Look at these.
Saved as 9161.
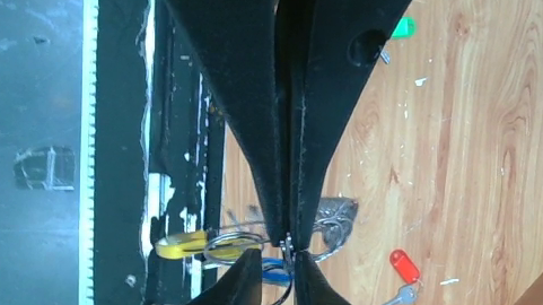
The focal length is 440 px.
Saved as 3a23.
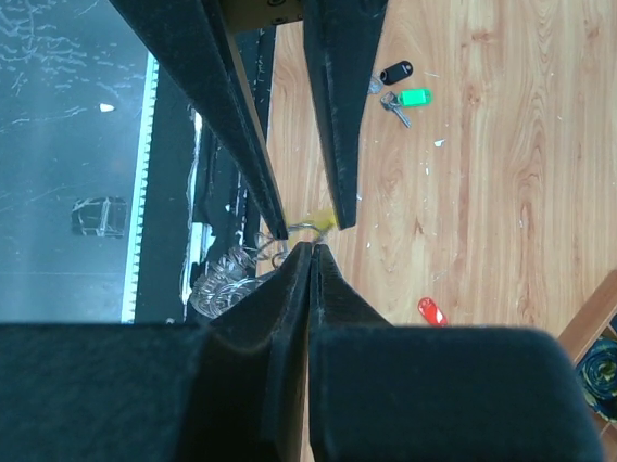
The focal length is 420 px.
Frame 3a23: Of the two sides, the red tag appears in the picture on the right.
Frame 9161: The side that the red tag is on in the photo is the right.
